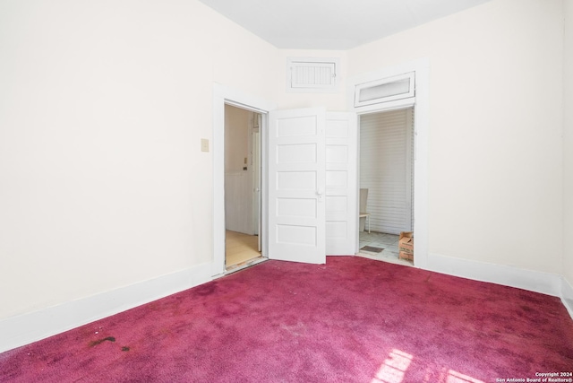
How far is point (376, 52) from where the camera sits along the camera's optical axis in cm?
371

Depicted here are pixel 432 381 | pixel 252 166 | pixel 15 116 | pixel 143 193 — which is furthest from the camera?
pixel 252 166

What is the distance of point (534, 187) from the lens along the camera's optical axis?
2.67m

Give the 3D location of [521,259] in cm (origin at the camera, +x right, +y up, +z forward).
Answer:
(246, -71, 274)

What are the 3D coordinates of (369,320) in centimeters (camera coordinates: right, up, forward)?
(66, -103, 210)

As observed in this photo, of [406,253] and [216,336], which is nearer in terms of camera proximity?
[216,336]

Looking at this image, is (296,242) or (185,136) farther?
(296,242)

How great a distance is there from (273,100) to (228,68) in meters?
0.87

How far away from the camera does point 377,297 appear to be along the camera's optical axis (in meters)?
2.53

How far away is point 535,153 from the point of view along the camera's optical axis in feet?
8.71

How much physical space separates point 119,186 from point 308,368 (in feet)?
6.79

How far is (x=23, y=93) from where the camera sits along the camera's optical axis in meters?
1.81

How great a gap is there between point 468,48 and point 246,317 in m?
3.71

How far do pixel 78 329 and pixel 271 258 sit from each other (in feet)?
7.43

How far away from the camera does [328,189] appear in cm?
394

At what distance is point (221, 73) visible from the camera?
124 inches

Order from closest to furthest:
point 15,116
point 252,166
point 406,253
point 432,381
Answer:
point 432,381, point 15,116, point 406,253, point 252,166

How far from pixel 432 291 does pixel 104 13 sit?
3930mm

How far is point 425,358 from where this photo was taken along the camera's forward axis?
1638mm

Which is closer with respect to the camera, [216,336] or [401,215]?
[216,336]

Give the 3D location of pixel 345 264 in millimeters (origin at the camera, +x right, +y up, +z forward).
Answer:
(795, -983, 3549)

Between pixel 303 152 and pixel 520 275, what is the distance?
9.07 ft

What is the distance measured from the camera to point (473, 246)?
3014 mm
